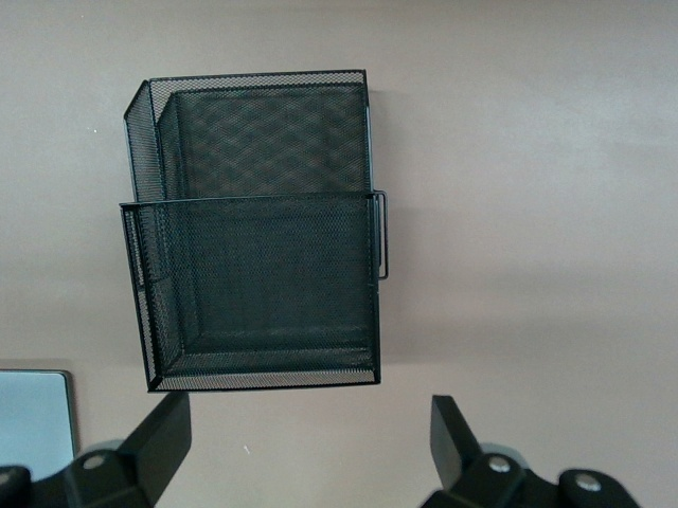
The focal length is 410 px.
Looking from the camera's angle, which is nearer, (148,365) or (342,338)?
(148,365)

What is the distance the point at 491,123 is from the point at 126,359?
1.956 ft

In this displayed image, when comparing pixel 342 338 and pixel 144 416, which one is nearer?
pixel 342 338

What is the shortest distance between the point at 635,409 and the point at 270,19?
73.7cm

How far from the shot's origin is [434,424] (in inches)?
5.67

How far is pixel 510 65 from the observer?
1.680ft

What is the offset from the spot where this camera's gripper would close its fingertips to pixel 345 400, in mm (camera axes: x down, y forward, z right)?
(151, 430, 17)

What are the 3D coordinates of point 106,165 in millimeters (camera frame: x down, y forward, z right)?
(-119, 535, -309)

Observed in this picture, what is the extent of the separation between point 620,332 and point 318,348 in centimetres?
42.7

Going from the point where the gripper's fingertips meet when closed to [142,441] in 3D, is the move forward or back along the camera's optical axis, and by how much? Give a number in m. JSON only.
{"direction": "back", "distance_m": 0.047}

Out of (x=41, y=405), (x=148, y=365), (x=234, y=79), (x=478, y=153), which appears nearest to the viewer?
(x=148, y=365)

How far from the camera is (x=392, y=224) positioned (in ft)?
1.799

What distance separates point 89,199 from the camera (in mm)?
542

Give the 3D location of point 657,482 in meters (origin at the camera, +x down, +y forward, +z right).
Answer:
(0.342, 0.614, 0.475)

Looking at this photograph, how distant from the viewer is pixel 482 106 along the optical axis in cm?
52.1

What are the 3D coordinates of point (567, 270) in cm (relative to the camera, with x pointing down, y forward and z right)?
(2.0, 55.9, 30.9)

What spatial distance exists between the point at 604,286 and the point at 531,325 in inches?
4.43

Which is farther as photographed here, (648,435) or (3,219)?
(648,435)

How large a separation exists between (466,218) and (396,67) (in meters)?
0.214

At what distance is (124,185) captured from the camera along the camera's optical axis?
53.9cm

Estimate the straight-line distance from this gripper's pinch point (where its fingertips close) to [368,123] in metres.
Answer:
0.329

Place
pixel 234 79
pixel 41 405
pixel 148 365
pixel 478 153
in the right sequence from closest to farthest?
1. pixel 148 365
2. pixel 234 79
3. pixel 478 153
4. pixel 41 405

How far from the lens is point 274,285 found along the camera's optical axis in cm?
55.7

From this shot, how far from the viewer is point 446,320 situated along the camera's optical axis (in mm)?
571

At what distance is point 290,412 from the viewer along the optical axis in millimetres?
597

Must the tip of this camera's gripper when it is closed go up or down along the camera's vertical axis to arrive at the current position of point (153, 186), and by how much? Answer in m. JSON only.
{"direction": "up", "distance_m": 0.135}

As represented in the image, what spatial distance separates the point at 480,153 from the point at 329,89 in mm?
211
